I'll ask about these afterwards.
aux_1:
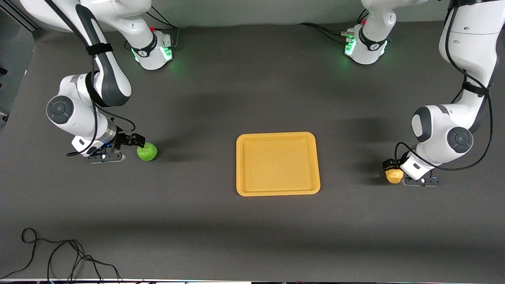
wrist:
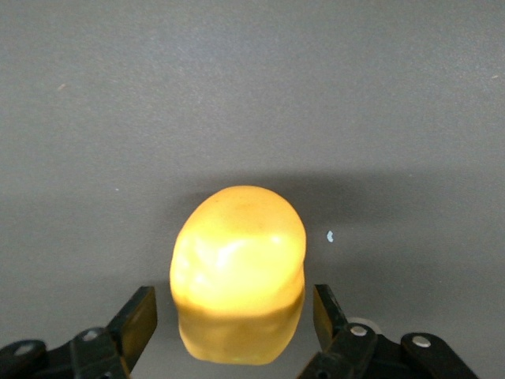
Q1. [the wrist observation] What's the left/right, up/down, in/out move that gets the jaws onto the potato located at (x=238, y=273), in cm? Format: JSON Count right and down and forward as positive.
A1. {"right_cm": 0.3, "down_cm": -3.0, "forward_cm": -2.8}

